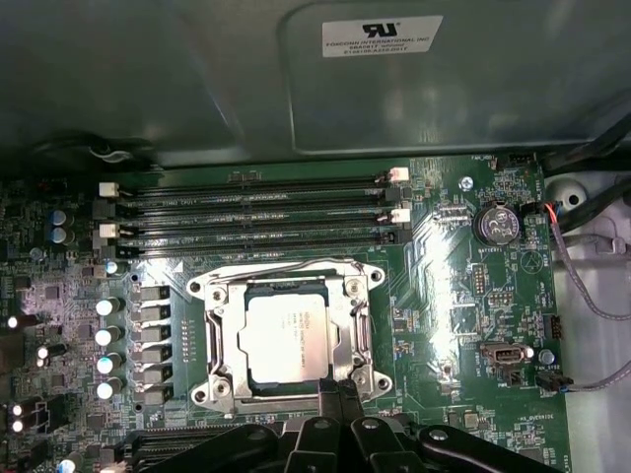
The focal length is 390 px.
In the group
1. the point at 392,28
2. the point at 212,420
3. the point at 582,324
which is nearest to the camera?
the point at 392,28

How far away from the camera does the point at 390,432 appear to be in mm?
105

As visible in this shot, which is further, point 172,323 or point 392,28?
point 172,323

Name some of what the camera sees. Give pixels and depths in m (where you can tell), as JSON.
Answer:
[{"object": "cpu cover", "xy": [229, 345], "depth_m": 0.196}, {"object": "thin wire lever", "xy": [287, 266]}, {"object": "case wall", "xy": [295, 89], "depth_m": 0.132}, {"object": "coin battery", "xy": [497, 224], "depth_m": 0.203}]

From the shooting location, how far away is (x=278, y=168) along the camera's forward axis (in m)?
0.21

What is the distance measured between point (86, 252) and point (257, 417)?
12.4 centimetres

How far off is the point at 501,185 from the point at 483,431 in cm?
13.0

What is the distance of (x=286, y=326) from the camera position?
19.5 centimetres

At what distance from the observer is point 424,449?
99mm

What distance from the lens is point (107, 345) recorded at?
7.87 inches

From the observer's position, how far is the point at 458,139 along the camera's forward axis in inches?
7.66

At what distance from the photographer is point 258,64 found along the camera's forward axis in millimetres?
115

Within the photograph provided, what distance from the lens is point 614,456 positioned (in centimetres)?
21.6

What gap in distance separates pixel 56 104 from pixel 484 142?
190 millimetres

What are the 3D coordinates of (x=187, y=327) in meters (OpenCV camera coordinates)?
(-0.066, 0.045, 0.202)

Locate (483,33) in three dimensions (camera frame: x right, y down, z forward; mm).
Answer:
(45, -56, 103)

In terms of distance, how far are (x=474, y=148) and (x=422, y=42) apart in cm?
11.4

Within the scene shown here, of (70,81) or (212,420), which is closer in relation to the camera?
(70,81)
